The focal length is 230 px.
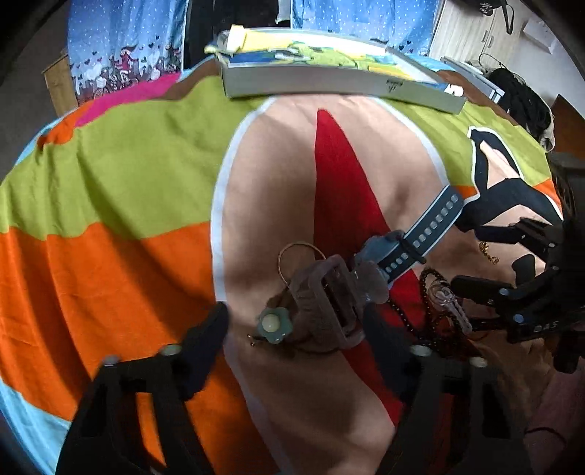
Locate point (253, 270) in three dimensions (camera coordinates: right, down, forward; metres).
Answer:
(-0.029, 0.018, 0.161)

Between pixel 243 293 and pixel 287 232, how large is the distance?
5.7 cm

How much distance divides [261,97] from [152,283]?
20.1 cm

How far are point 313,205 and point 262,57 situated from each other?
25.3 cm

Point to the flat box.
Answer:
[329,78]

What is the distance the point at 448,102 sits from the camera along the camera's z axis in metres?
0.212

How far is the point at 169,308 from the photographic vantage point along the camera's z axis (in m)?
0.126

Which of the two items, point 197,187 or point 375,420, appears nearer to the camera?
point 375,420

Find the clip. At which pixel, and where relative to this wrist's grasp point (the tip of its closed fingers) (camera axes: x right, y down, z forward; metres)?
(325, 299), offset (0.020, -0.002, 0.004)

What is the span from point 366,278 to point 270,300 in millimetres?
70

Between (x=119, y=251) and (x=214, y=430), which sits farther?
(x=119, y=251)

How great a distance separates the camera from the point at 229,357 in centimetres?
12.4

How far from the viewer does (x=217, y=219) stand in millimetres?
157

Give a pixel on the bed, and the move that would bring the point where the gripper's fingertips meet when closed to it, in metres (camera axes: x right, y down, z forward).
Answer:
(109, 183), offset (-0.194, -0.101, 0.040)

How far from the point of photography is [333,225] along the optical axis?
7.49 inches

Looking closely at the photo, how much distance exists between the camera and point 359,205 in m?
0.201

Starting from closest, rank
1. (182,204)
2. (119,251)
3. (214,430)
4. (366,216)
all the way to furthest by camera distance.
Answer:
(214,430) → (119,251) → (182,204) → (366,216)

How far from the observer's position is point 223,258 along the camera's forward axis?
0.157 m

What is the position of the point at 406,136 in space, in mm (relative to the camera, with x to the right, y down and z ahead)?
(130, -125, 212)

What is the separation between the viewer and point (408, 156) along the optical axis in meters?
0.215
